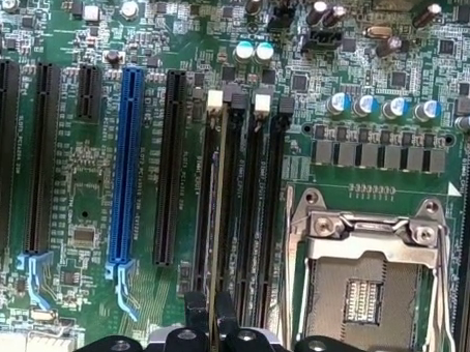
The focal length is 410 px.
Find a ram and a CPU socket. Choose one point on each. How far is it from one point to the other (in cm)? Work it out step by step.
Ram: pixel (214, 204), depth ≈ 19.1 cm
CPU socket: pixel (368, 284), depth ≈ 18.9 cm
Offset in the image plane ≈ 8.1 cm
Depth offset = 19.1 - 18.9 = 0.2 cm
Straight-line distance = √(offset in the image plane² + depth offset²) = √(8.1² + 0.2²) = 8.1 cm
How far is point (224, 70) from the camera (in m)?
0.19
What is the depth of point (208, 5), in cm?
19.2
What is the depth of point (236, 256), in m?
0.19
